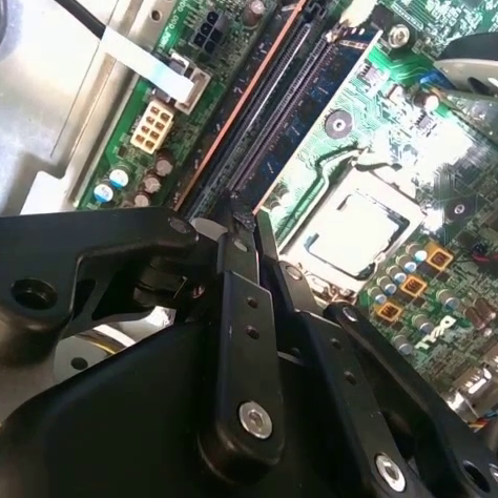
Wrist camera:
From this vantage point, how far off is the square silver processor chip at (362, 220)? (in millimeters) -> Around 194 millimeters
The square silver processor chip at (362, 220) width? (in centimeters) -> Around 5.5 centimeters
